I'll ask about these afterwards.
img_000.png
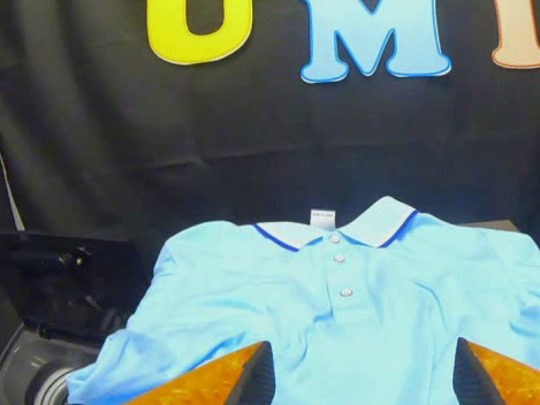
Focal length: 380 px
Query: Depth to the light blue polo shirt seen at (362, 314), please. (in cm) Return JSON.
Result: {"answer_cm": 25.6}
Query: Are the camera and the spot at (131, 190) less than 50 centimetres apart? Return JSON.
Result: {"answer": false}
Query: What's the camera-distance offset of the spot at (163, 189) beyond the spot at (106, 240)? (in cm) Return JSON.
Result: {"answer_cm": 53.4}
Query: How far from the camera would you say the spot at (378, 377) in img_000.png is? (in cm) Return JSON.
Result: {"answer_cm": 19.6}
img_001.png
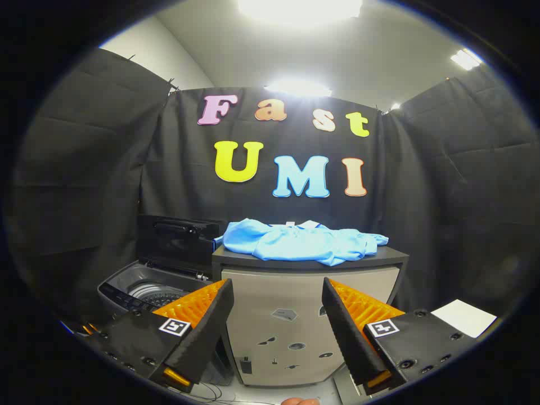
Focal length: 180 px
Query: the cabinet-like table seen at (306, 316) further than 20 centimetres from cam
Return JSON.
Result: {"answer": true}
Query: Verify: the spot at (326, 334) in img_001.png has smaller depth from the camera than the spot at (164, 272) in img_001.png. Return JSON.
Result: {"answer": true}
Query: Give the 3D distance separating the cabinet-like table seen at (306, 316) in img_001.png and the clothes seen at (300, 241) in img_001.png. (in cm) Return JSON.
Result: {"answer_cm": 18.7}
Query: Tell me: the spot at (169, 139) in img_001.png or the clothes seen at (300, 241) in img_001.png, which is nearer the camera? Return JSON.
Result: {"answer": "clothes seen at (300, 241) in img_001.png"}
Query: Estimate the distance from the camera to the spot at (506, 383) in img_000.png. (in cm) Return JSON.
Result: {"answer_cm": 9.1}
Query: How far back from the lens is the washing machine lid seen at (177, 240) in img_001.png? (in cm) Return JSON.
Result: {"answer_cm": 60.0}
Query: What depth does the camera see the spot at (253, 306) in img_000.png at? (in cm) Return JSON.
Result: {"answer_cm": 27.9}
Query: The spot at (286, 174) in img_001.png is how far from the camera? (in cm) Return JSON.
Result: {"answer_cm": 116.7}
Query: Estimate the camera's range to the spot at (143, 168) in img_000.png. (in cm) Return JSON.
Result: {"answer_cm": 98.6}
